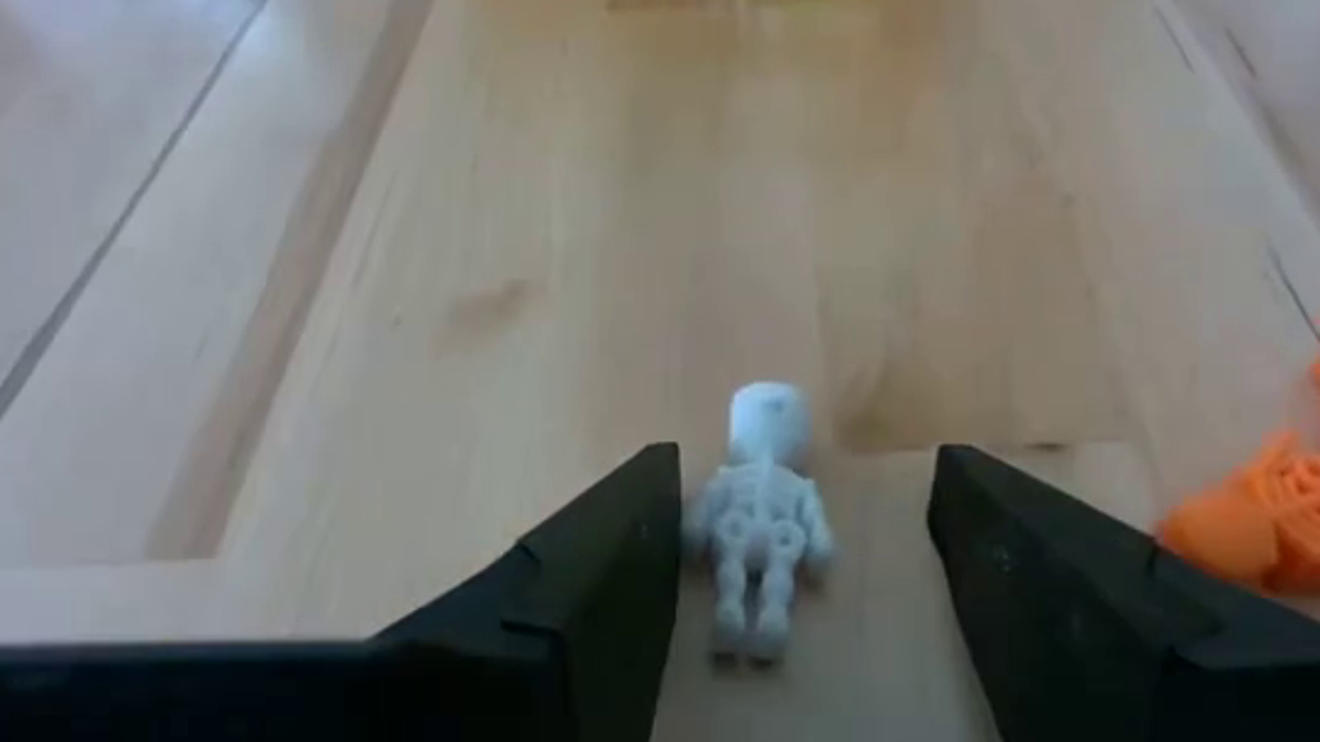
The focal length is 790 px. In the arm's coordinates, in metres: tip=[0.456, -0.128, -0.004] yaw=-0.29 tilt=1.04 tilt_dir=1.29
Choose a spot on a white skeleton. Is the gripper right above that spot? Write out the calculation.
White skeleton: at (760, 521)
Spot straight below the gripper: (814, 479)
Gap right in the image ~ -0.008 m
Gap up in the image ~ -0.008 m
Image right, in the arm's axes = (cos(yaw), sin(yaw)) = (cos(-0.29), sin(-0.29)) = (0.958, -0.286)
Image up, in the arm's axes = (-sin(yaw), cos(yaw)) = (0.286, 0.958)
Move = gap right * image right + gap up * image up = -0.008 * (0.958, -0.286) + (-0.008) * (0.286, 0.958) = (-0.010, -0.005) m
Goal = tip + move = (0.456, -0.128) + (-0.010, -0.005) = (0.446, -0.133) m
Distance to move = sqrt((-0.010)**2 + (-0.005)**2) = 0.011 m
Lined up (within 0.02 m)? 0.011 < 0.02, so yes
